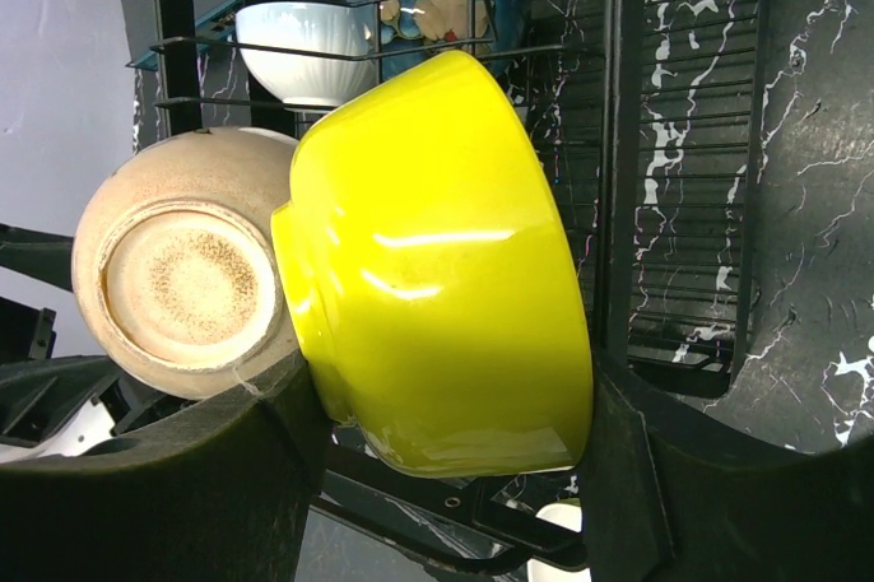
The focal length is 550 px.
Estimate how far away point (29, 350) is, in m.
0.380
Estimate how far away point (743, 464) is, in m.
0.063
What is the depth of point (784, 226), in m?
0.335
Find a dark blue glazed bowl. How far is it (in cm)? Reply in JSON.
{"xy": [424, 18], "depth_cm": 31.6}
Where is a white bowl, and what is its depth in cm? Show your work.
Position in the image: (173, 264)
Endpoints: (184, 134), (184, 396)
Size in pixels = 396 - 134 = 262 px
Physical size: about 9.6 cm
Distance = focal length * physical size / size in pixels = 550 * 9.6 / 262 = 20.2 cm
